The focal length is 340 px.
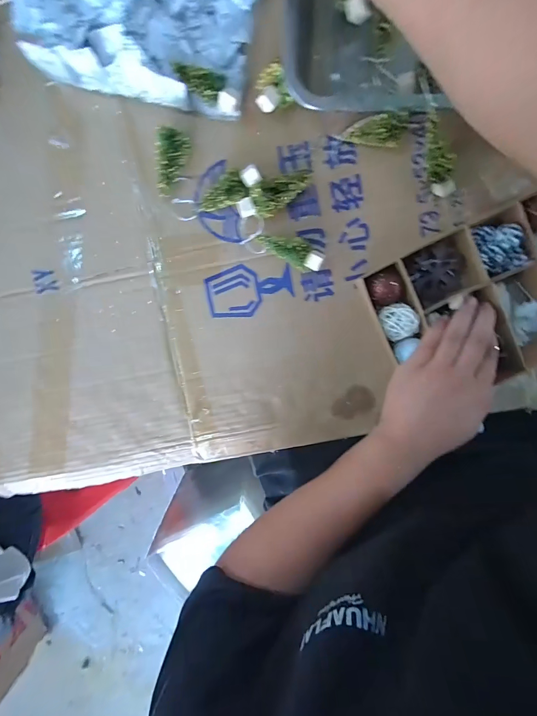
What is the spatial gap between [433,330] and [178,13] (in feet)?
1.303

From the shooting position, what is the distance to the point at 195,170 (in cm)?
36.7

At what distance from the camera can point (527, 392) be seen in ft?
1.311

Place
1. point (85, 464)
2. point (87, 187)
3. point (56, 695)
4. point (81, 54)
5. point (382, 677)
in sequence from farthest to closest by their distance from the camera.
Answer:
point (56, 695) > point (85, 464) > point (87, 187) > point (81, 54) > point (382, 677)

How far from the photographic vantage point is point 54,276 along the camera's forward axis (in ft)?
1.272

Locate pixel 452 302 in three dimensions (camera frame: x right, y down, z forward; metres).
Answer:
(0.195, -0.059, 0.359)

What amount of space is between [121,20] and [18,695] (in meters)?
2.093

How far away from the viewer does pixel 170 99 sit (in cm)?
34.6

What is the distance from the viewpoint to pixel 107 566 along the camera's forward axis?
1237mm

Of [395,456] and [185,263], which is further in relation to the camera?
[185,263]

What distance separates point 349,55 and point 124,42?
21.8cm

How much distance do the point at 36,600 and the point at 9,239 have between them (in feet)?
4.699

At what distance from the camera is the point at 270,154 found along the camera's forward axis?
0.366 metres

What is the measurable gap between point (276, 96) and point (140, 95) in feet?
0.468

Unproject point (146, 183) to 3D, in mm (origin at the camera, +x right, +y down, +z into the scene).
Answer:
(-134, -192, 373)

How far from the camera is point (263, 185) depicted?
342 mm

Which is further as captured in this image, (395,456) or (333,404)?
(333,404)

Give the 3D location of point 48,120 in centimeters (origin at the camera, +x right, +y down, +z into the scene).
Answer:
(-23.3, -25.1, 35.9)

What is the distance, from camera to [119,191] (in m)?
0.374

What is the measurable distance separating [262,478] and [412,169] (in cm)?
42.2

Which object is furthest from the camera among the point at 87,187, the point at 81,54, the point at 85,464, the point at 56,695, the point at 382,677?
the point at 56,695

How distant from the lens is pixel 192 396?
1.333ft

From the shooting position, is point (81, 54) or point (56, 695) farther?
point (56, 695)
